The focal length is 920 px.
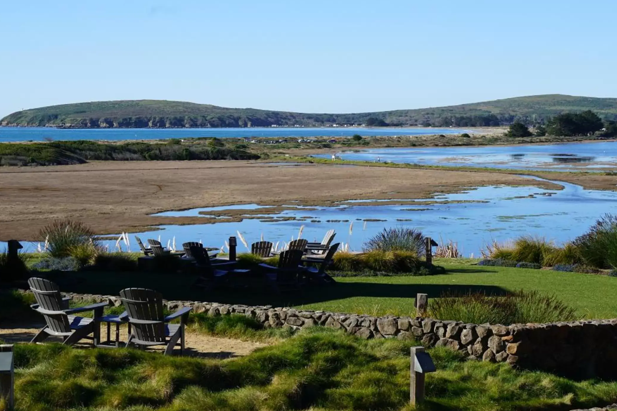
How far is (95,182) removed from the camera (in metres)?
52.4

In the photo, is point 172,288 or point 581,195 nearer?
point 172,288

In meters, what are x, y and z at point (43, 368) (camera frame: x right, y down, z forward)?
(-2.96, 1.82, 10.35)

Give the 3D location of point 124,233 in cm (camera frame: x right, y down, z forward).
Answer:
(-531, 80, 2669)

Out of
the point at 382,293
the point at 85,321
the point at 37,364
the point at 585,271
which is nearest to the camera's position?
the point at 37,364

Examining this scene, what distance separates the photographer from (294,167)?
68014 millimetres

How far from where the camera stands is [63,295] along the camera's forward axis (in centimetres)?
1492

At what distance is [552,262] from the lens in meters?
21.7

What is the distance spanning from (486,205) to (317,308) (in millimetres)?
27499

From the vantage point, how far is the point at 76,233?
2215cm

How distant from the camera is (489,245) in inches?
1127

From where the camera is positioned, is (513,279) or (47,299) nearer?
(47,299)

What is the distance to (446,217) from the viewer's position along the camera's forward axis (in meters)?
37.2

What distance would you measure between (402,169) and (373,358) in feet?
181

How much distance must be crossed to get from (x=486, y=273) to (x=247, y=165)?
52.9 meters

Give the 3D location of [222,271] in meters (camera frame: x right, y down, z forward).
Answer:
(-1.60, 1.24, 17.34)

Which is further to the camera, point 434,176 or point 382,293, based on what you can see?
point 434,176

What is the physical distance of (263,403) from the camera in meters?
9.91

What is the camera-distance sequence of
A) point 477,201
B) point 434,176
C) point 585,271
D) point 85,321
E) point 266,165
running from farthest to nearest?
point 266,165 > point 434,176 > point 477,201 > point 585,271 > point 85,321

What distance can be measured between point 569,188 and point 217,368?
4409 cm

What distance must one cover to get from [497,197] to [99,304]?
3518cm

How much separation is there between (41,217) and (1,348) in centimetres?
2654

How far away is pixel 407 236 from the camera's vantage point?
2326cm
